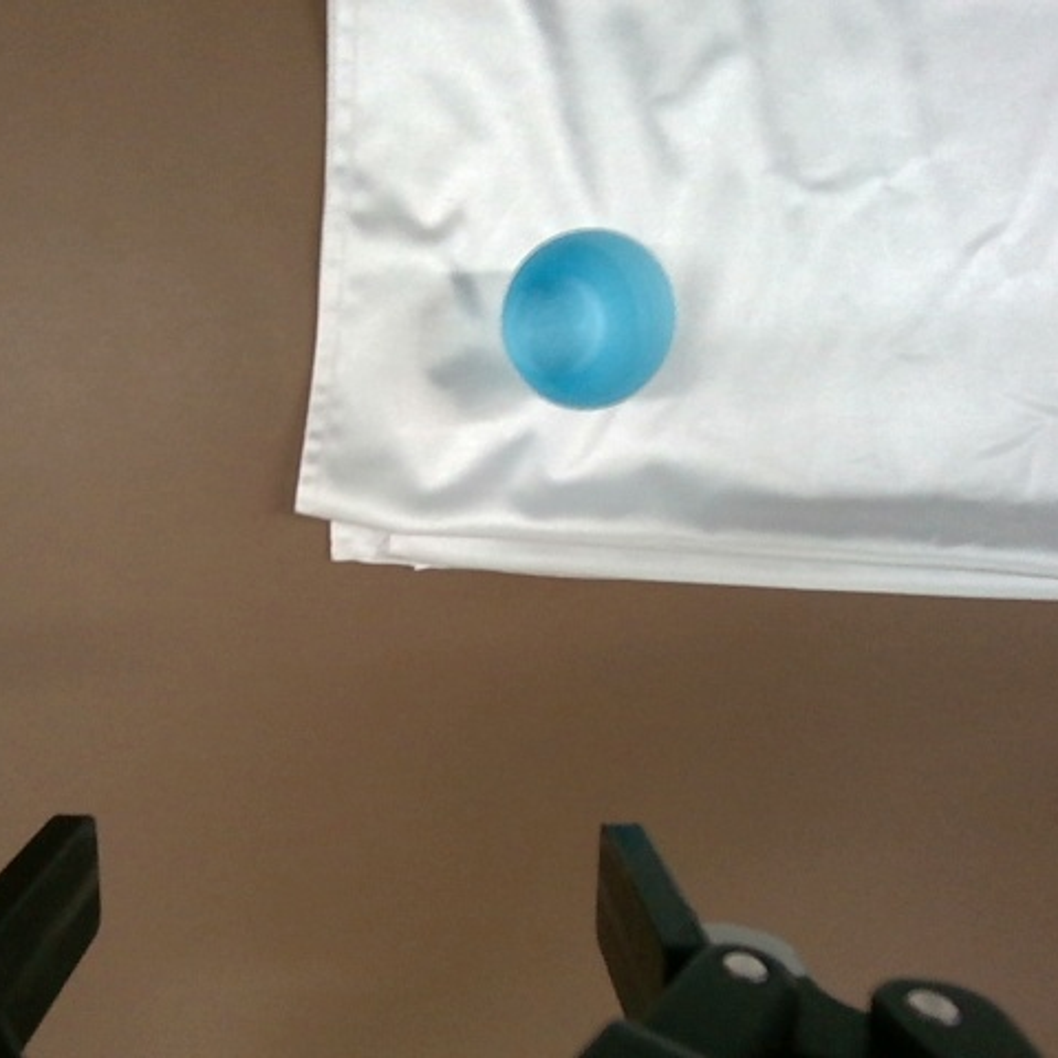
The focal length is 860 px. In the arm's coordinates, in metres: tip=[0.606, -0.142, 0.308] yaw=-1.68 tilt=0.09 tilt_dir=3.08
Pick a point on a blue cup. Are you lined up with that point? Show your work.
Blue cup: at (589, 307)
Where the gripper would land: (382, 555)
Offset right in the image: about 0.092 m
Offset up in the image: about 0.122 m
Image right, in the arm's axes = (cos(yaw), sin(yaw)) = (cos(-1.68), sin(-1.68)) = (-0.109, -0.994)
Image up, in the arm's axes = (-sin(yaw), cos(yaw)) = (0.994, -0.109)
Move = offset right * image right + offset up * image up = 0.092 * (-0.109, -0.994) + 0.122 * (0.994, -0.109) = (0.111, -0.105) m
Goal = tip + move = (0.606, -0.142) + (0.111, -0.105) = (0.717, -0.247) m
Length of the move = sqrt(0.111^2 + (-0.105)^2) = 0.153 m
Lined up (within 0.02 m)? 0.153 >= 0.02, so no
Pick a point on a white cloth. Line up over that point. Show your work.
White cloth: at (860, 186)
Where the gripper would land: (382, 555)
Offset right in the image: about 0.247 m
Offset up in the image: about 0.187 m
Image right, in the arm's axes = (cos(yaw), sin(yaw)) = (cos(-1.68), sin(-1.68)) = (-0.109, -0.994)
Image up, in the arm's axes = (-sin(yaw), cos(yaw)) = (0.994, -0.109)
Move = offset right * image right + offset up * image up = 0.247 * (-0.109, -0.994) + 0.187 * (0.994, -0.109) = (0.159, -0.266) m
Goal = tip + move = (0.606, -0.142) + (0.159, -0.266) = (0.765, -0.408) m
Length of the move = sqrt(0.159^2 + (-0.266)^2) = 0.310 m
Lined up to begin with (within 0.02 m)? 0.310 >= 0.02, so no
